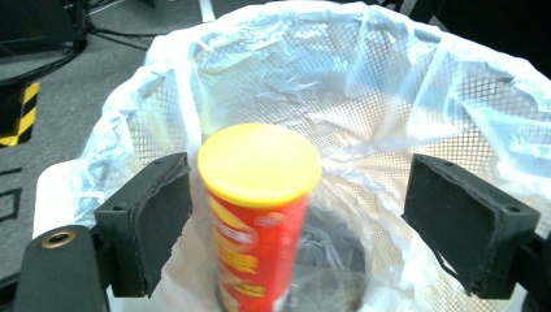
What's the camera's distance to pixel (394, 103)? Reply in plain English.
Depth: 20.4 cm.
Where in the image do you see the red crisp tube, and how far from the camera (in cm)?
(260, 220), 14.4 cm
